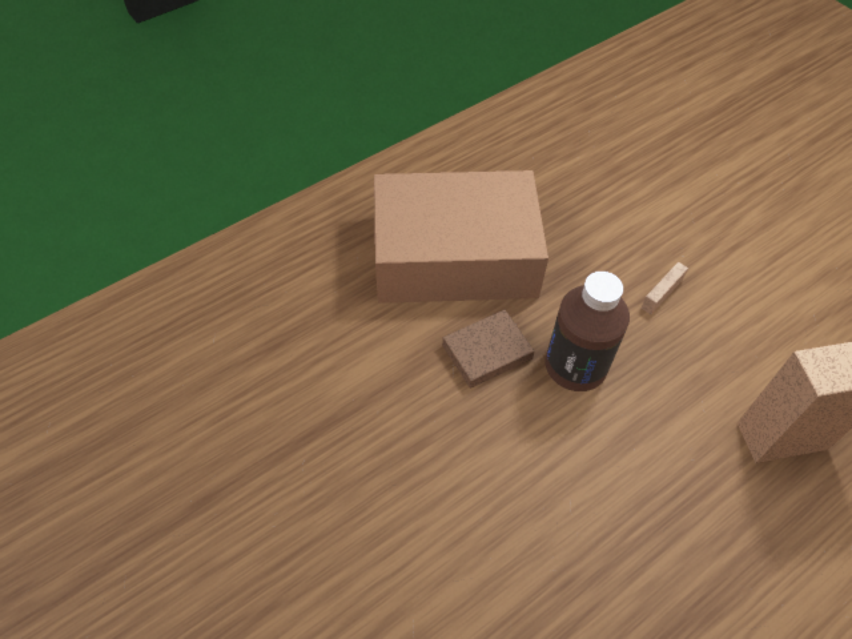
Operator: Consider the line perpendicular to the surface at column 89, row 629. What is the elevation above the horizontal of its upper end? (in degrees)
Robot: about 90 degrees
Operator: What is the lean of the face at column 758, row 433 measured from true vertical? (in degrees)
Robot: about 0 degrees
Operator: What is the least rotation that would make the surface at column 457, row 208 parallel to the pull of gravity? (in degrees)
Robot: about 90 degrees
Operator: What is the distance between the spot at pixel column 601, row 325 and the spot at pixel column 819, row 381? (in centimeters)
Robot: about 16.4 cm
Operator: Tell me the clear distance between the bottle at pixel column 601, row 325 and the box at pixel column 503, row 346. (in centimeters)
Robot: about 1.2 cm
